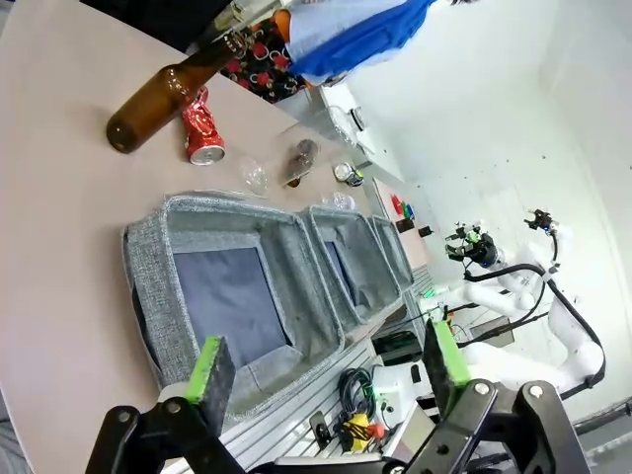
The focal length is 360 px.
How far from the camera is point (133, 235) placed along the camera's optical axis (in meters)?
0.317

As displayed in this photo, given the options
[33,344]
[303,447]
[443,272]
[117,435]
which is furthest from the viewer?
[443,272]

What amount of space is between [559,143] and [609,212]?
2.821 ft

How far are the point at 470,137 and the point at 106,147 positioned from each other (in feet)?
12.031

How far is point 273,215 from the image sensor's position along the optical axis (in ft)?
1.663

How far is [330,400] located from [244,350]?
49.0 cm

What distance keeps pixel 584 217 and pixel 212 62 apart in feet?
12.110

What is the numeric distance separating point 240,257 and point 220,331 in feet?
0.412

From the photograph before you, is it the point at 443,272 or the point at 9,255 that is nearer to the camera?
the point at 9,255

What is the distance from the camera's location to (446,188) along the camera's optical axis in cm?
354.2

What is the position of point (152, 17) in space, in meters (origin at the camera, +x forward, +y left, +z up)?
(0.519, 0.304, 0.416)

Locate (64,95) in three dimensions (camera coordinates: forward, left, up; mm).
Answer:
(312, 289, 168)

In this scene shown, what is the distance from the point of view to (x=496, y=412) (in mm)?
84

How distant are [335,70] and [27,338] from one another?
126.5 cm

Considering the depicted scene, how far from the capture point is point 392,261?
1145 mm

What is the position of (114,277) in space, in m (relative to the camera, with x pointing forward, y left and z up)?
(0.316, 0.202, -0.035)

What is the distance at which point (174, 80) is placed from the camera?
32.2cm

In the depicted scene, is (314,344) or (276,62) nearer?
(314,344)

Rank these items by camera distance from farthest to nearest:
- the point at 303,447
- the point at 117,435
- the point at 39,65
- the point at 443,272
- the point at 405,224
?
1. the point at 443,272
2. the point at 405,224
3. the point at 303,447
4. the point at 39,65
5. the point at 117,435

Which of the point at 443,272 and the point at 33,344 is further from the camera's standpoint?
the point at 443,272

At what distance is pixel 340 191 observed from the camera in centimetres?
105.9

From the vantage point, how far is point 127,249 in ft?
1.062

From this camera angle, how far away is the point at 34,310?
227mm
